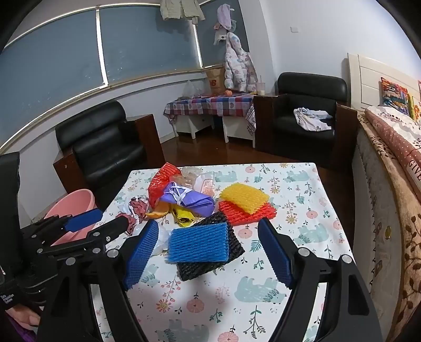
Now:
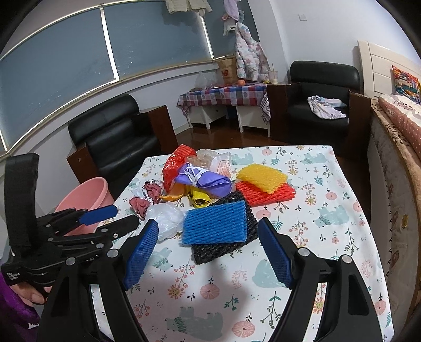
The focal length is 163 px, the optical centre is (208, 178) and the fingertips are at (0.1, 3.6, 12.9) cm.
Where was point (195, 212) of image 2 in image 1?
[180, 232]
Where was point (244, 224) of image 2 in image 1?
[226, 244]
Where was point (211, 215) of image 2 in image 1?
[195, 235]
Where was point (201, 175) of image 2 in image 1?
[185, 195]
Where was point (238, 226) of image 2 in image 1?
[220, 246]
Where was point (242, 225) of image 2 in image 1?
[224, 246]
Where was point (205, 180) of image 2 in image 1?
[189, 200]
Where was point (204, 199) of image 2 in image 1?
[188, 218]
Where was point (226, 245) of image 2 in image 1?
[209, 264]
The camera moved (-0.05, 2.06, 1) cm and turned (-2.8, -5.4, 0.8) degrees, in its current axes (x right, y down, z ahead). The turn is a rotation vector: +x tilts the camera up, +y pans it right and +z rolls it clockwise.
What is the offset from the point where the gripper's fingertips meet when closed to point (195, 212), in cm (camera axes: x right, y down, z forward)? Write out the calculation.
Match in image 1: (180, 232)
Lens distortion: too large to triangulate
Estimated depth ≈ 22.4 cm
Right of the camera ≈ -1.9 cm
Down from the camera ≈ 4.8 cm
Offset = (right, down, depth) − fingertips = (-1.9, 4.8, 22.4) − (0.1, 3.6, 12.9) = (-2.0, 1.2, 9.5) cm
Would the fingertips close on that exact spot? no
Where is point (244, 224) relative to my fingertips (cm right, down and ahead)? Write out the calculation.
Match in image 1: (226, 244)
Lens distortion: too large to triangulate
Estimated depth ≈ 18.3 cm
Right of the camera ≈ 4.2 cm
Down from the camera ≈ 5.3 cm
Offset = (right, down, depth) − fingertips = (4.2, 5.3, 18.3) − (0.1, 3.6, 12.9) = (4.1, 1.7, 5.4) cm
Would the fingertips close on that exact spot? no
